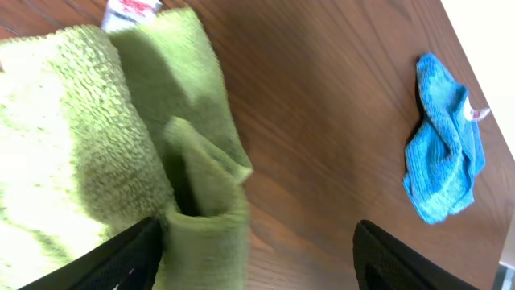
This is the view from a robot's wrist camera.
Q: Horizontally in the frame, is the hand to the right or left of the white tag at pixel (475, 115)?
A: Left
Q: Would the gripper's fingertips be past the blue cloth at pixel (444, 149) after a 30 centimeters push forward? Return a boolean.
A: True
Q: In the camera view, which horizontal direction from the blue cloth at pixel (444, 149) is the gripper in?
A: Left
